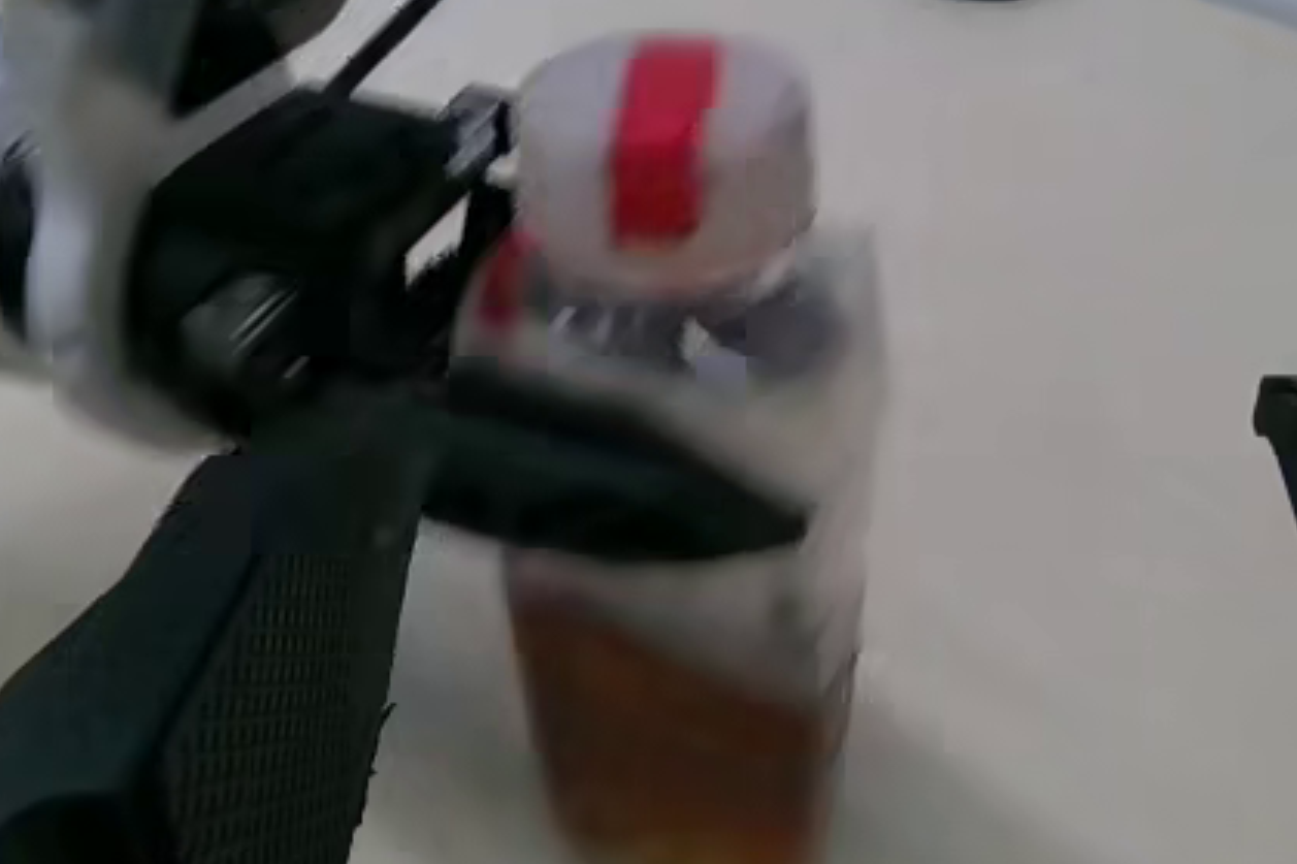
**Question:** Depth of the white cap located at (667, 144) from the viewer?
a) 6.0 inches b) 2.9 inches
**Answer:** a)

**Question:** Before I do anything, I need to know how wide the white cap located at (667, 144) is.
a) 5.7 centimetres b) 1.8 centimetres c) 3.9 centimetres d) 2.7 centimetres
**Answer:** c)

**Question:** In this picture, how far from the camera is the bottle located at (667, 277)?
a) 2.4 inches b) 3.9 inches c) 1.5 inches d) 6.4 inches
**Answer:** d)

